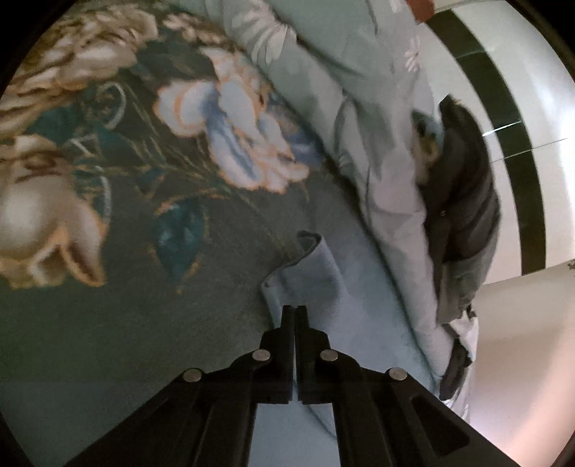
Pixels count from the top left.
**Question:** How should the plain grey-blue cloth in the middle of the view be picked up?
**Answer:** Pinch its raised edge gently.

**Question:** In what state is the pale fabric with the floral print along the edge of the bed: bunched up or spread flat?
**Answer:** Bunched up.

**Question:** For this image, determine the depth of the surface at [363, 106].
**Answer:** 0.198 metres

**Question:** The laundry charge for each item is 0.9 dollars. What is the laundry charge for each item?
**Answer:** The laundry charge is 0.9 dollars per item.

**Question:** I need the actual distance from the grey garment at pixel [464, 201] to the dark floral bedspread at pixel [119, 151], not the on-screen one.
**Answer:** 0.350 metres

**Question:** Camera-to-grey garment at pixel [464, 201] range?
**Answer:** 0.215 metres

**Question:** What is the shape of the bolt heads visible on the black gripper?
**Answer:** The bolt heads are round.

